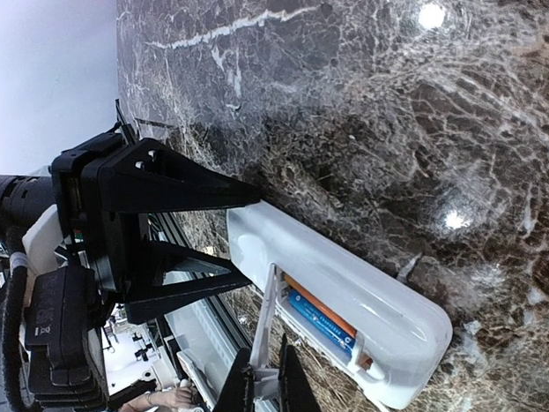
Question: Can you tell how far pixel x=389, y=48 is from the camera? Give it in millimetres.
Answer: approximately 79 millimetres

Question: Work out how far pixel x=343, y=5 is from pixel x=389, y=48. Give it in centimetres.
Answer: approximately 2.5 centimetres

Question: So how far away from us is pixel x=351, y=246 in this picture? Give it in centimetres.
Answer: approximately 11.8 centimetres

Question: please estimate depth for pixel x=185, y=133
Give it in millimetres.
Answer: approximately 243 millimetres

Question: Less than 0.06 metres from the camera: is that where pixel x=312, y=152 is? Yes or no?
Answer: no

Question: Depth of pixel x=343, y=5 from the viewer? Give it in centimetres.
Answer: approximately 8.7 centimetres

